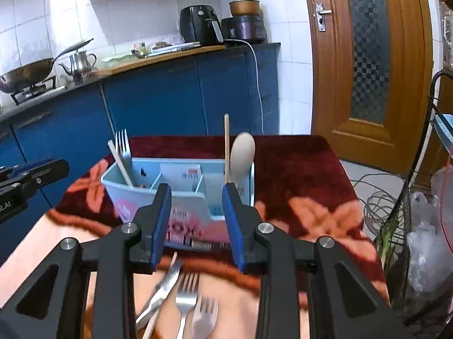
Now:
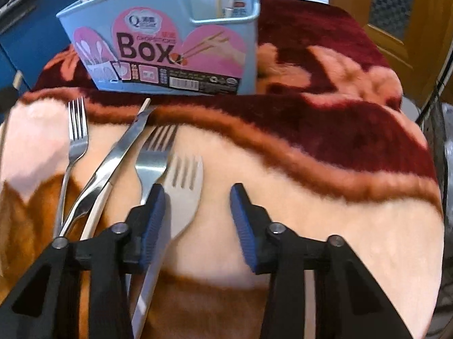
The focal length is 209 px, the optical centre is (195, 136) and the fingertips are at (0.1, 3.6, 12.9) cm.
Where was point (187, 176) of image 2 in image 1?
[209, 307]
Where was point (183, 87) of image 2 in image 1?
[201, 247]
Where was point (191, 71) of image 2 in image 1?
[207, 240]
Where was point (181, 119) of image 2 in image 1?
[201, 269]
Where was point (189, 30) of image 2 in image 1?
[209, 222]
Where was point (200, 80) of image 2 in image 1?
[212, 244]
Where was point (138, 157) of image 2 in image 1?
[176, 295]
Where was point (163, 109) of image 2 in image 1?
[188, 262]
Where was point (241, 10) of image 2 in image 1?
[241, 192]
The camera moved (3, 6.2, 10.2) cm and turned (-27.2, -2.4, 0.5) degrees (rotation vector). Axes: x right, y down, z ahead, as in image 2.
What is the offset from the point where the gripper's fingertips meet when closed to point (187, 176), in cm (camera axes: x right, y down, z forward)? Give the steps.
Same point in image 1: (209, 307)
Lens distortion: too large to triangulate
Depth by eye: about 13.6 cm
Right of the camera = (x - centre x) * depth / focal length = (187 - 195) * 13.6 / 209 = -0.5 cm
Down from the camera = (y - centre y) * depth / focal length = (176 - 136) * 13.6 / 209 = 2.6 cm
From the fingertips = (right, down, depth) - fingertips = (-0.5, 2.6, 13.6) - (0.1, 3.6, 12.9) = (-0.6, -1.0, 0.7) cm
Would the fingertips close on that exact spot? maybe
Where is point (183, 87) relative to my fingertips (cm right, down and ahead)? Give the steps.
Same point in image 1: (201, 247)
Lens distortion: too large to triangulate
Depth by eye: about 18.4 cm
Right of the camera = (x - centre x) * depth / focal length = (183 - 195) * 18.4 / 209 = -1.1 cm
Down from the camera = (y - centre y) * depth / focal length = (87 - 136) * 18.4 / 209 = -4.3 cm
From the fingertips = (right, down, depth) - fingertips = (-1.1, -4.3, 18.4) - (0.1, 3.6, 12.9) = (-1.2, -7.9, 5.5) cm
Would the fingertips close on that exact spot? no
